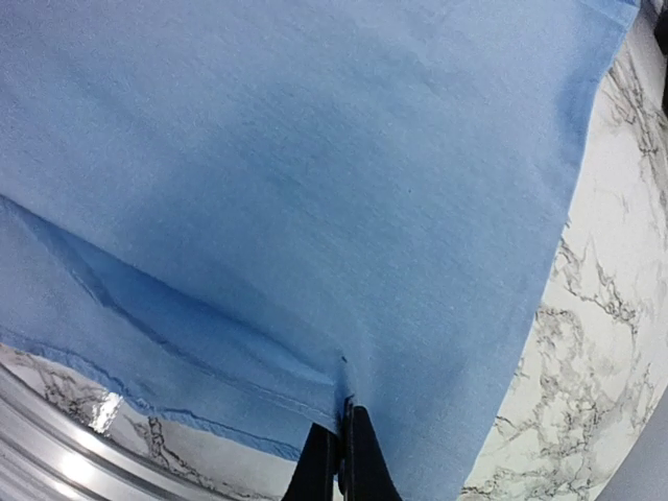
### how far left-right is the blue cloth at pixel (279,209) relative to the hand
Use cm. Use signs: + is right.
-1.7

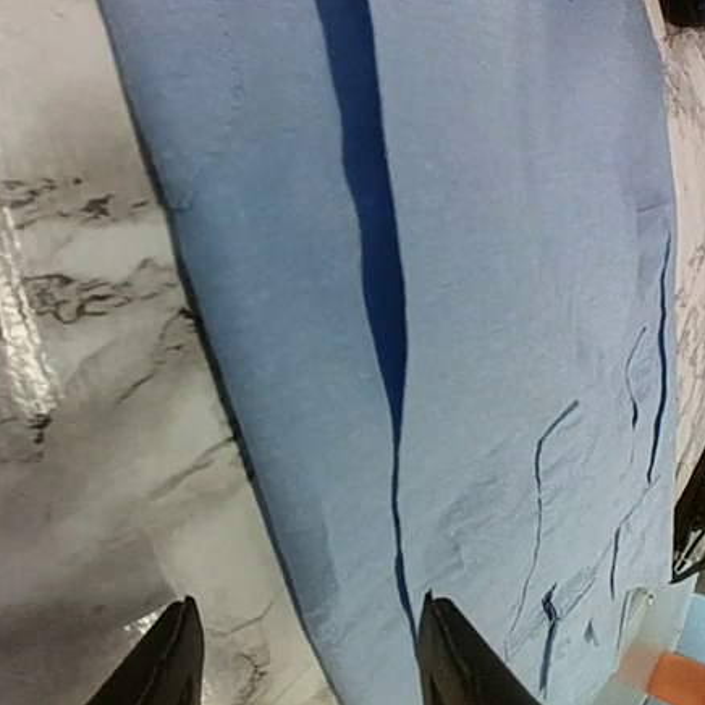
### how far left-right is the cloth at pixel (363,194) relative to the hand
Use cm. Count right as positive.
1.1

